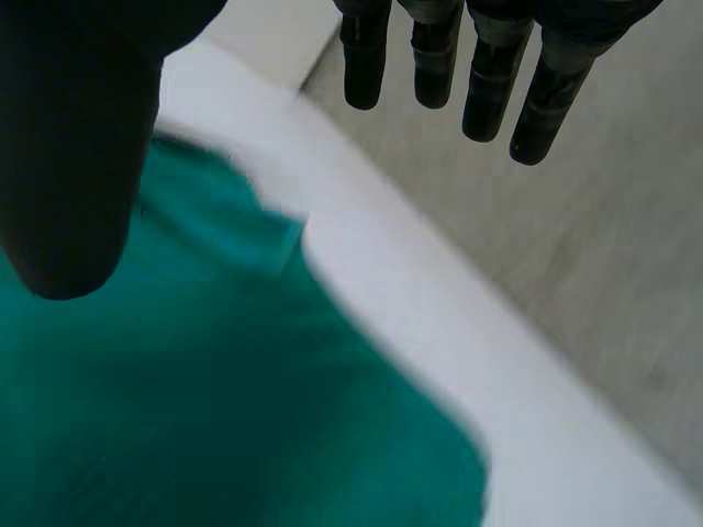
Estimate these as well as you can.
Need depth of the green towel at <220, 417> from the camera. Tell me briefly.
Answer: Roughly 204mm.
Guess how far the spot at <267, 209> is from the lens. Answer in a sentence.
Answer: That's 393mm.
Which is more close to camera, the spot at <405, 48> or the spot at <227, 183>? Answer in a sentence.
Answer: The closer one is the spot at <227, 183>.
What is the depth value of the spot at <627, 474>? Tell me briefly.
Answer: About 491mm.
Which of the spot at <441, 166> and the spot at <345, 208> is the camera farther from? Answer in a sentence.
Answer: That's the spot at <441, 166>.
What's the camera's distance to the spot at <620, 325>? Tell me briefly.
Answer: About 535mm from the camera.
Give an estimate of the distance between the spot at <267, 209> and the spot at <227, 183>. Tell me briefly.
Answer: About 41mm.
